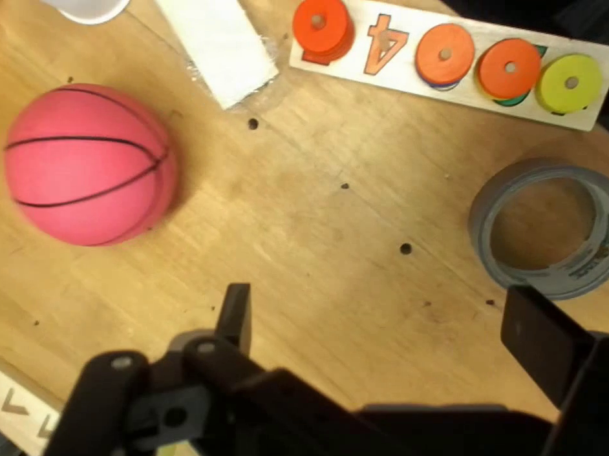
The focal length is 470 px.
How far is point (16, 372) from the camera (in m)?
0.507
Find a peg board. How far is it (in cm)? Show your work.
Position in the image: (465, 92)
Edges: (301, 32), (607, 90)
Apparent size = √((607 - 301)² + (90 - 32)²) = 311 px
Physical size ≈ 20.4 cm
Distance from the camera = focal length × physical size / apparent size = 470 × 20.4 / 311 = 30.8 cm
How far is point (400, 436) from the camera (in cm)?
8.9
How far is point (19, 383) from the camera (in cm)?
50.1
